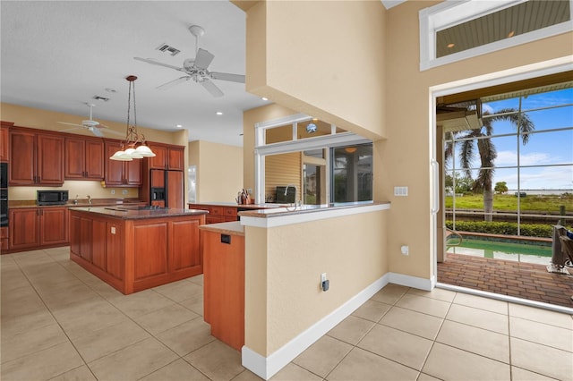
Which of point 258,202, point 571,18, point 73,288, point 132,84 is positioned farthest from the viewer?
point 258,202

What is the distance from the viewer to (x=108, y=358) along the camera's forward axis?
190 centimetres

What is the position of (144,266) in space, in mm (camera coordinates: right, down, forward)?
(-1746, 942, 3248)

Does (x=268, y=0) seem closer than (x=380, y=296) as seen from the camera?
Yes

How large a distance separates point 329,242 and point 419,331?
1054mm

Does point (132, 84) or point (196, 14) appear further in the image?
point (132, 84)

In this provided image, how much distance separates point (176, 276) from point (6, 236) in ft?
14.6

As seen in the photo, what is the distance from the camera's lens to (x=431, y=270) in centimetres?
319

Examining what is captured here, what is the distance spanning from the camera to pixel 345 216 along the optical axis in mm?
2527

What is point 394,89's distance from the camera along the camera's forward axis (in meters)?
3.36

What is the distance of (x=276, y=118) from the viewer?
19.2 ft

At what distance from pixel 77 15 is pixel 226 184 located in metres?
7.98

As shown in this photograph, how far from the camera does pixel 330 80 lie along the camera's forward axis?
7.12 feet

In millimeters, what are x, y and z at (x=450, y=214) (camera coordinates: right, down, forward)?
(5358, 774, 8609)

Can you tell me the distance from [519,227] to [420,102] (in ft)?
21.9

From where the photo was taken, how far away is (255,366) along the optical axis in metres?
1.74

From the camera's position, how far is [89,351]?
199cm

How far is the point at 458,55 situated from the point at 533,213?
6633mm

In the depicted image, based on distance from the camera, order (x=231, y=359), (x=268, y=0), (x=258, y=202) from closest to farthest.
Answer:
(x=268, y=0), (x=231, y=359), (x=258, y=202)

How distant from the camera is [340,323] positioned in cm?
238

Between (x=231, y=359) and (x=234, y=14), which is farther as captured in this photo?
(x=234, y=14)

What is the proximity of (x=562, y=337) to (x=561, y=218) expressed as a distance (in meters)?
6.42

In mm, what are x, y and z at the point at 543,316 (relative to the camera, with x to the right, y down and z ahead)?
(2443, 1198, 2514)
